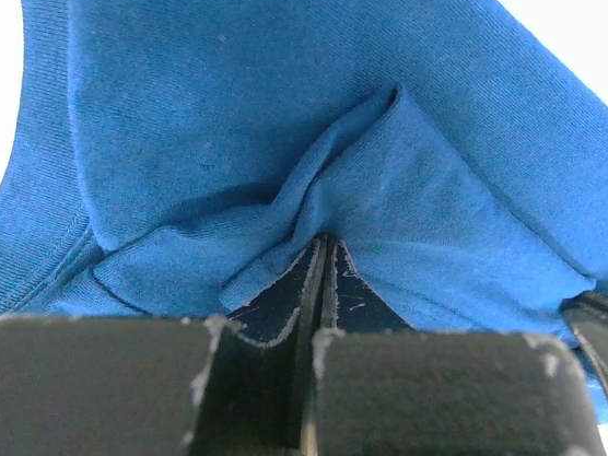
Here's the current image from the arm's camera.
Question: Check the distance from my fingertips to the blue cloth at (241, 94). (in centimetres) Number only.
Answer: 6.4

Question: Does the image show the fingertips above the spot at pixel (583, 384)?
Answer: yes

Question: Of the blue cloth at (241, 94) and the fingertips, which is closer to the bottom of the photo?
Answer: the fingertips

